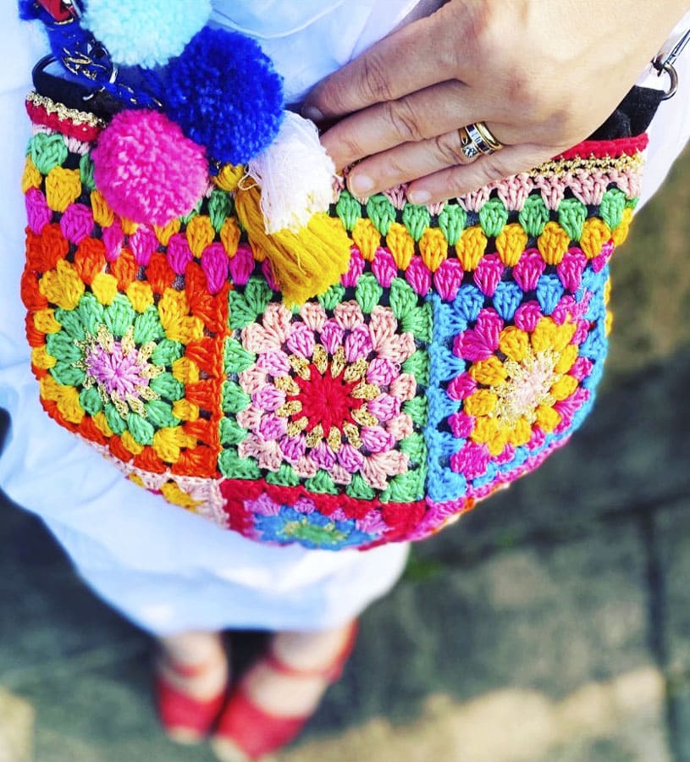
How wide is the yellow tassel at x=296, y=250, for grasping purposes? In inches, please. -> The yellow tassel at x=296, y=250: about 1.7 in.
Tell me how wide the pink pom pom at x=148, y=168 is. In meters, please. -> 0.052 m or so.
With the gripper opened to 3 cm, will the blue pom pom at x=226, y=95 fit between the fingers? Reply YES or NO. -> NO
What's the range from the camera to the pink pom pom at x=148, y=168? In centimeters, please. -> Close to 63.3 cm.
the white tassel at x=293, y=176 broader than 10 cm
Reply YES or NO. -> NO
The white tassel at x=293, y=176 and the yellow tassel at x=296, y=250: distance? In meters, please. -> Best guess: 0.039 m.
